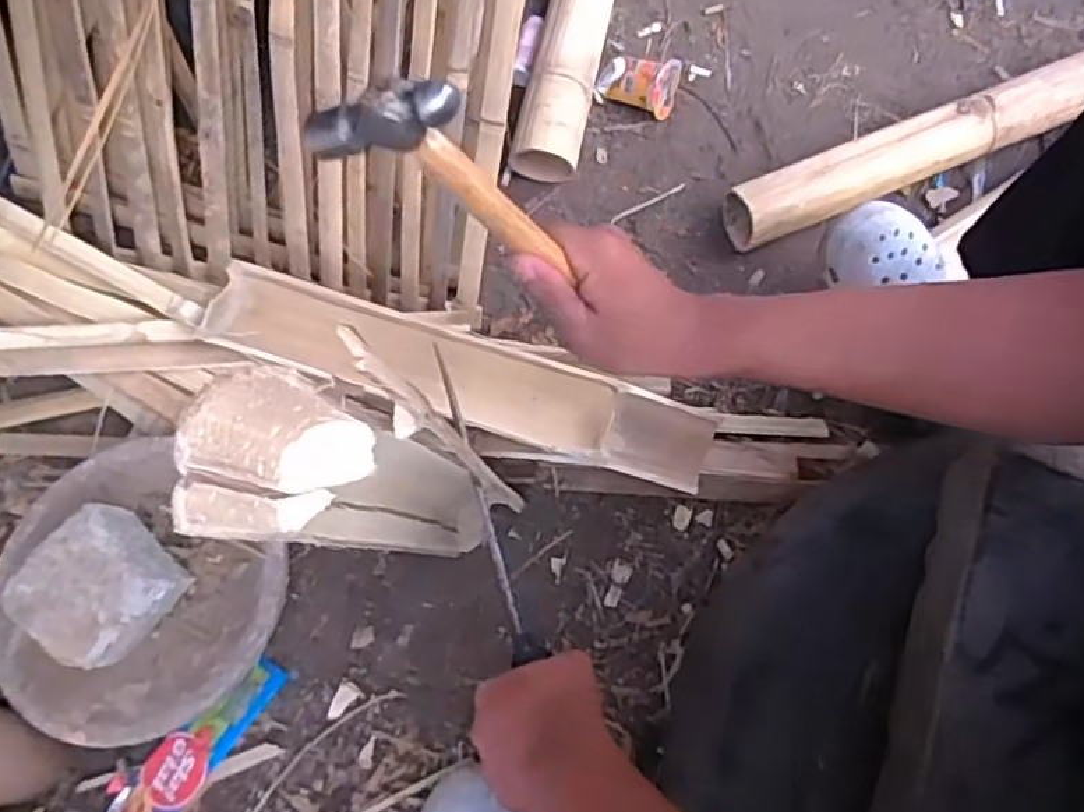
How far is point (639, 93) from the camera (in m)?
0.947
